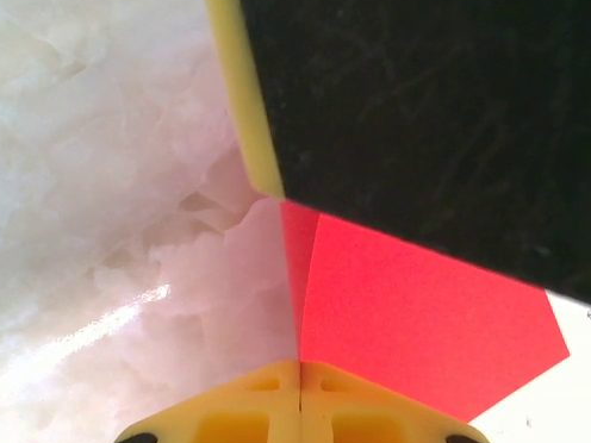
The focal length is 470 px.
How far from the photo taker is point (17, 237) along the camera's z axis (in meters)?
0.176

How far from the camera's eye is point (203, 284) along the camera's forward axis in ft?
0.618

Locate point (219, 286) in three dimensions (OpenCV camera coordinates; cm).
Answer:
(-3.0, 2.6, 18.9)

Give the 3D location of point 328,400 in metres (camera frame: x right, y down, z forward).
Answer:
(0.005, 0.028, 0.074)

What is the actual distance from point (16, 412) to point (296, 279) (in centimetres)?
11.7

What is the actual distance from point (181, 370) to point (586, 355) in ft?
0.607

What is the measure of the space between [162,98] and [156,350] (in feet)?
0.329

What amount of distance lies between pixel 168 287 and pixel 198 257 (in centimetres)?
1.6

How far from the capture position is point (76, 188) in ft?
0.593

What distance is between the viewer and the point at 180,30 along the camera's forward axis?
19.0 cm

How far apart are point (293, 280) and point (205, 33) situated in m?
0.108

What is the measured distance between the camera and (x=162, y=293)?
185 mm

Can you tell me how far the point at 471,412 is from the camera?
0.211 metres

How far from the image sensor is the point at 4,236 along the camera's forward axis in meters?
0.175

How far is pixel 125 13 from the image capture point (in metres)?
0.186

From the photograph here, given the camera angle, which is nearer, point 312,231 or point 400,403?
point 400,403

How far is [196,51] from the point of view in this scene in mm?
191

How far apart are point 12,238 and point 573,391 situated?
0.822ft

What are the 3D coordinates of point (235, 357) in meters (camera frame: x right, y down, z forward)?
(-0.024, 0.055, 0.189)

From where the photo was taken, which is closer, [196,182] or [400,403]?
[400,403]

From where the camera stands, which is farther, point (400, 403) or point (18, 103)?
point (18, 103)
